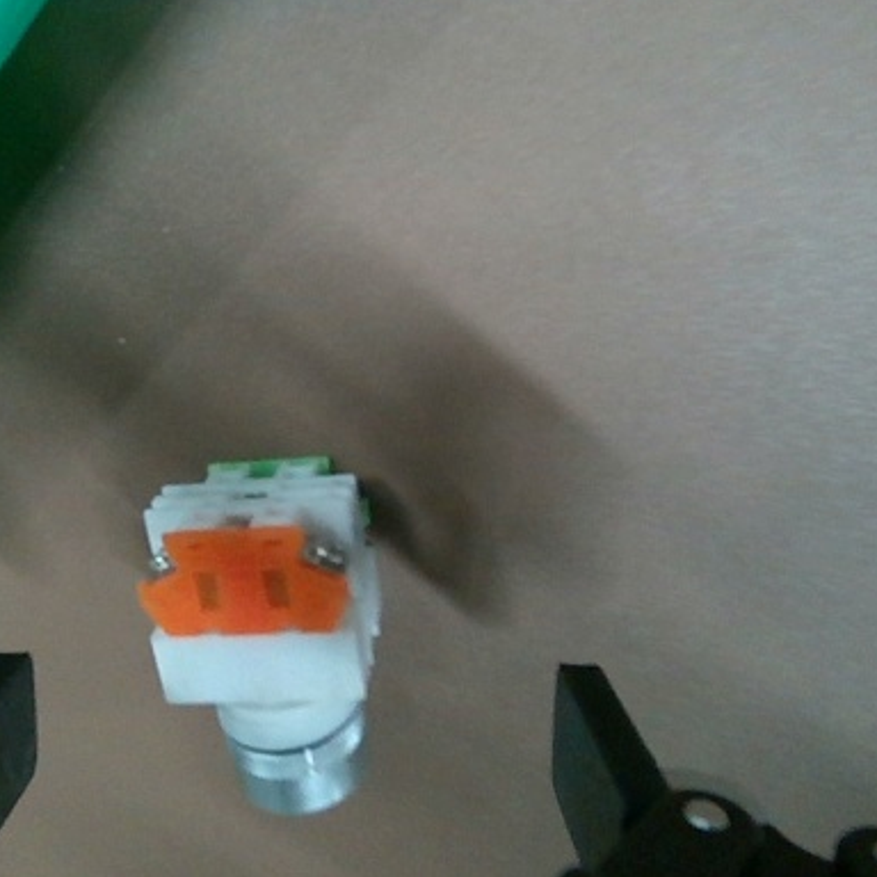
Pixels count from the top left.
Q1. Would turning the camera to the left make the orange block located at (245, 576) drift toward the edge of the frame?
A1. No.

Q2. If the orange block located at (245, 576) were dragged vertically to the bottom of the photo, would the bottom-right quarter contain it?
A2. No.

